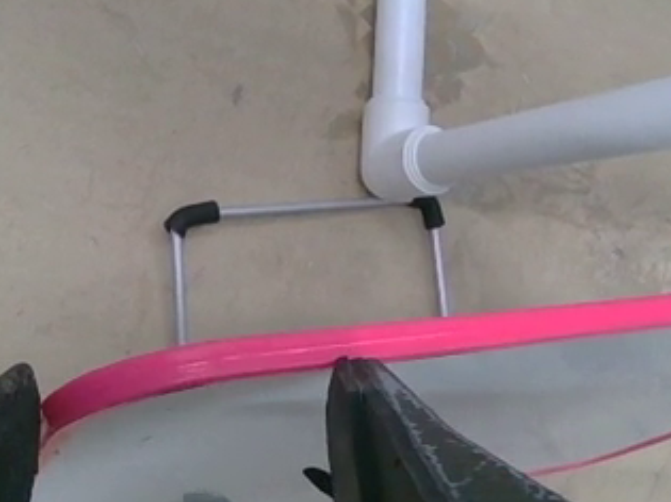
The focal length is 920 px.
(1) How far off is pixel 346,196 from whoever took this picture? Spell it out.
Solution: forty-seven centimetres
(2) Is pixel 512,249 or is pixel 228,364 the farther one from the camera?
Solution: pixel 512,249
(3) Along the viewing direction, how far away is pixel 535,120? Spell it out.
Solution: thirty-seven centimetres
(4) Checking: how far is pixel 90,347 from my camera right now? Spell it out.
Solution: forty centimetres
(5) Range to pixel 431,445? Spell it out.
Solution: eleven centimetres
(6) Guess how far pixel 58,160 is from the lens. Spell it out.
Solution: forty centimetres
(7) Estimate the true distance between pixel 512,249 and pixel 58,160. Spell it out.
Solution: twenty-six centimetres
